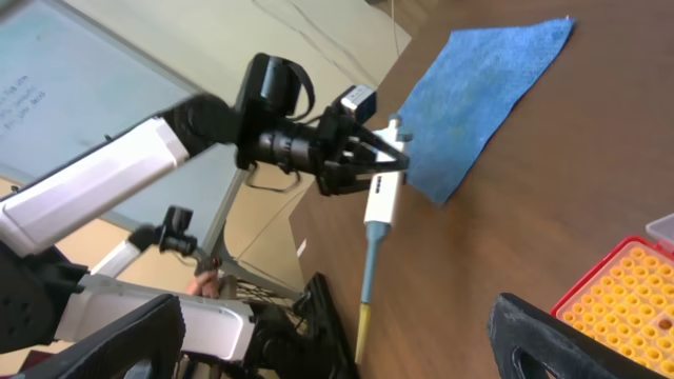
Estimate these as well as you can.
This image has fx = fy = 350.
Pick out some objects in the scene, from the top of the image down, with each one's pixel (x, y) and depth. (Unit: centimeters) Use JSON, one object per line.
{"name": "whiteboard", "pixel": [67, 83], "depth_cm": 125.7}
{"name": "blue cloth", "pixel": [473, 85], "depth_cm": 57.9}
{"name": "yellow pipette tip box", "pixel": [625, 303], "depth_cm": 22.9}

